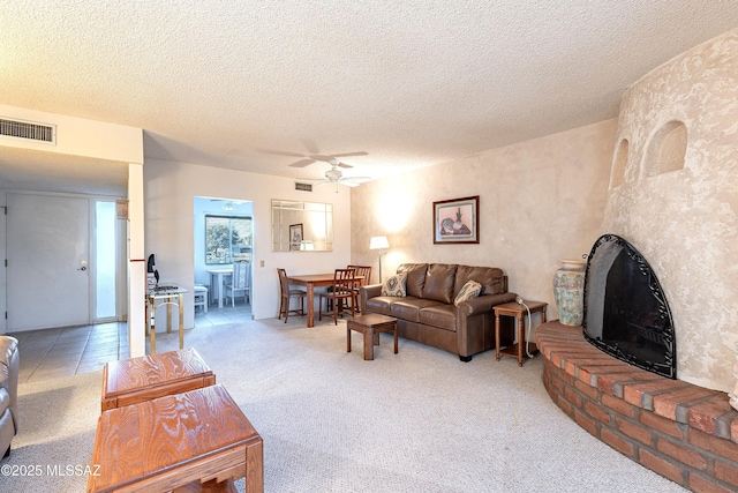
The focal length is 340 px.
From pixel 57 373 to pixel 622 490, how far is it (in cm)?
466

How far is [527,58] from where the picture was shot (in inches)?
89.0

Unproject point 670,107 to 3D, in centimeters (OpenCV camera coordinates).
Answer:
(202, -93, 227)

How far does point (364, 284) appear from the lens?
6.18 m

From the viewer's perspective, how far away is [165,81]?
101 inches

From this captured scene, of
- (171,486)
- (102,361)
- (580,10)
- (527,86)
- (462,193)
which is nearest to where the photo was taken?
(171,486)

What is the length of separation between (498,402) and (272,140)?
351cm

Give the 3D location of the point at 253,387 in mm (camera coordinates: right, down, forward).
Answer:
(-1018, 1235, 2986)

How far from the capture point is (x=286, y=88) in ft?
8.77

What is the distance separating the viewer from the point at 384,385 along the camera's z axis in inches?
119

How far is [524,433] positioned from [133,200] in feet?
13.3

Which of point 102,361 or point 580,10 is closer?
point 580,10

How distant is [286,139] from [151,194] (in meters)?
2.37

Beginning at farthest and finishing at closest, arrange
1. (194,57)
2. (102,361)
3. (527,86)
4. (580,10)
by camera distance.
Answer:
1. (102,361)
2. (527,86)
3. (194,57)
4. (580,10)

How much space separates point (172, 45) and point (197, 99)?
81cm

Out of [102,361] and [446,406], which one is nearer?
[446,406]

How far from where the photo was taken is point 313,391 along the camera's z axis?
2873 millimetres

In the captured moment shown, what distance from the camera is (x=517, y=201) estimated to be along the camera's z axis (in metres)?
4.17

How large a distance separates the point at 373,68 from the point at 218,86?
1.22 meters

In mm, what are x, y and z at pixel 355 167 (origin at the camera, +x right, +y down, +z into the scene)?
(-211, -1245, 5398)

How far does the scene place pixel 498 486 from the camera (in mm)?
1734

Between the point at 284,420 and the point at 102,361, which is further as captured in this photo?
the point at 102,361

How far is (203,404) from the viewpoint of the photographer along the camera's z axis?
1.70m
